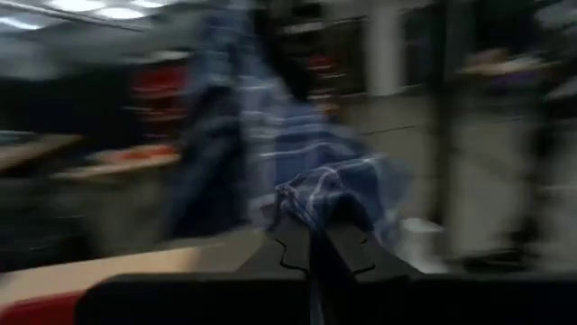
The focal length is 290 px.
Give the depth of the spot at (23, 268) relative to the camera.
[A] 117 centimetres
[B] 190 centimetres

B

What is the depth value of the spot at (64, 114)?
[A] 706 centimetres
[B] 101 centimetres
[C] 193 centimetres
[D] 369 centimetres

D

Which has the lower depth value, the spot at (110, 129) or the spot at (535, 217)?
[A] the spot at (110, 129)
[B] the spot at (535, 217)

B

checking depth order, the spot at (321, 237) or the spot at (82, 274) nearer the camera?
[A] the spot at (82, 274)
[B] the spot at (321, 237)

B

